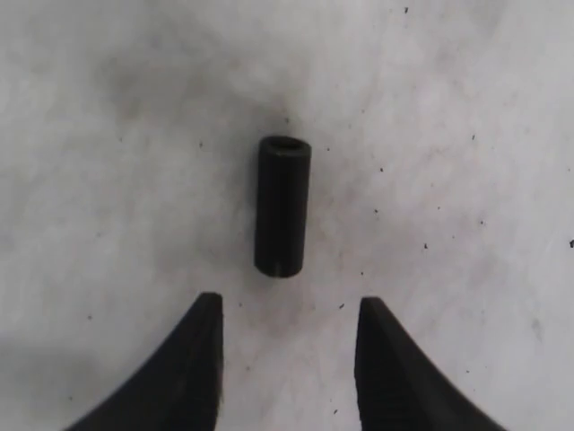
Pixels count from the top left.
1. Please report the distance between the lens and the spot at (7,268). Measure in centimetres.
12 cm
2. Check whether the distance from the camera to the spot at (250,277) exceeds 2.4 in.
Yes
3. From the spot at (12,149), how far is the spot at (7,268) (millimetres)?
32 mm
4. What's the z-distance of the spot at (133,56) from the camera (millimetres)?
116 mm
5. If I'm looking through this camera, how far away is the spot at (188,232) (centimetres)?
14 cm
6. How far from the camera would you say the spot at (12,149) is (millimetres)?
111 mm
